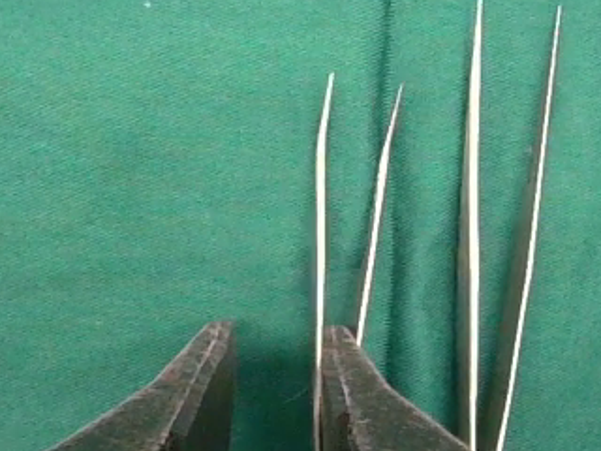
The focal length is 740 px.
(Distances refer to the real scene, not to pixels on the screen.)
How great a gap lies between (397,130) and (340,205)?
0.020 meters

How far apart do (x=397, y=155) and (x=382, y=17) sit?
1.12 inches

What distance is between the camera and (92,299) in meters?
0.154

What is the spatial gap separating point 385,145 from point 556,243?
0.138 ft

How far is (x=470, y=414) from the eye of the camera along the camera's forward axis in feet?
0.507

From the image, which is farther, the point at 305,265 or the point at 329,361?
the point at 305,265

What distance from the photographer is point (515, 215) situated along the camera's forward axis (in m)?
0.155

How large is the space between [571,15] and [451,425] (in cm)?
9.0

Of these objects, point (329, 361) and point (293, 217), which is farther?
point (293, 217)

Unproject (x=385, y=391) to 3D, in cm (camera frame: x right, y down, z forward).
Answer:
(1.3, 2.5, 10.8)

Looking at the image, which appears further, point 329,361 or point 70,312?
point 70,312

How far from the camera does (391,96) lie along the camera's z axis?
0.506ft

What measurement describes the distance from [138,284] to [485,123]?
8.0cm

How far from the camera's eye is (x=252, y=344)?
0.508 feet

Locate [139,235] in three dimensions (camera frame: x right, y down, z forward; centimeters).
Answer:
(-3.3, 0.2, 15.4)

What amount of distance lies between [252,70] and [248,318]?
52 mm

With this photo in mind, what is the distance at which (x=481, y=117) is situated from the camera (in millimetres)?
155

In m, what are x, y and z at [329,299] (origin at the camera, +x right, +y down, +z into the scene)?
(0.006, 0.016, 0.155)

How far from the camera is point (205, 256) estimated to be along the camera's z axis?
154mm

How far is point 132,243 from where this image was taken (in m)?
0.154

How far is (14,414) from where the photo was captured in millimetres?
154
